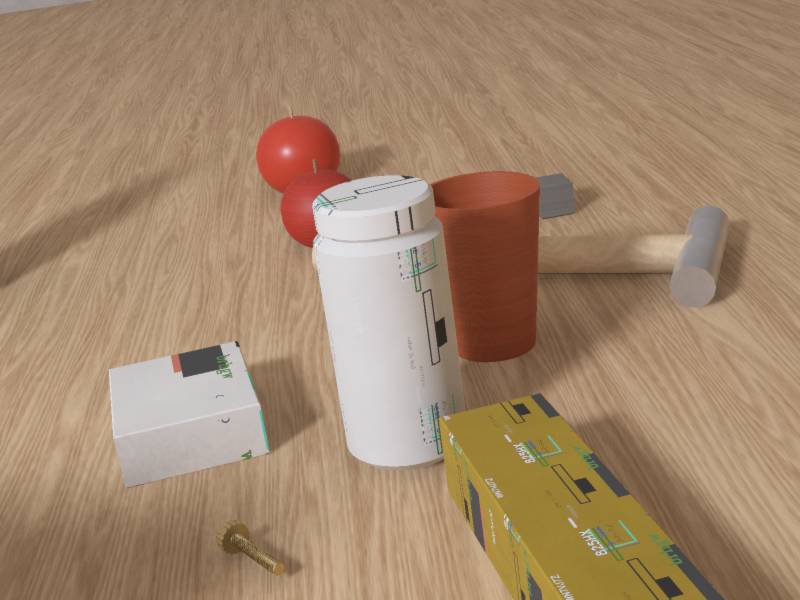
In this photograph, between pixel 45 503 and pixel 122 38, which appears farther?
pixel 122 38

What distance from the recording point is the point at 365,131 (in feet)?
3.974

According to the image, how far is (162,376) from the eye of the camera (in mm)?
632

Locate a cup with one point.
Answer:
[491, 260]

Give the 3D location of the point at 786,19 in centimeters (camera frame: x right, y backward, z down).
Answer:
(48.5, -146.7, -35.2)

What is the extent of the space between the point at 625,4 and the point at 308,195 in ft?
3.382

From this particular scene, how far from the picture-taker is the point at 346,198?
1.752 ft

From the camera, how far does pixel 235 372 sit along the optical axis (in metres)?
0.624

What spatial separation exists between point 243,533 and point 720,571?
204 mm

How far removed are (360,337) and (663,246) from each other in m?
0.277

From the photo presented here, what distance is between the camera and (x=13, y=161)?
1296mm

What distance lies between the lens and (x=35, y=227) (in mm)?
1041

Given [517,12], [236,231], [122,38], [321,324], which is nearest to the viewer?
[321,324]

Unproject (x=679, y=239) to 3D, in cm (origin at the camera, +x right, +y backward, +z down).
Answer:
(17.6, -73.5, -3.8)

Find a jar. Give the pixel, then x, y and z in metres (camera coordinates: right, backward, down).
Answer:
(388, 318), at (-0.005, -0.528, 0.008)

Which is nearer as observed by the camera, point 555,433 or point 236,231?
point 555,433

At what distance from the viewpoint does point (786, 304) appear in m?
0.683

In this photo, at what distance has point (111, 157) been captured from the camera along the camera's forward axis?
1.253m
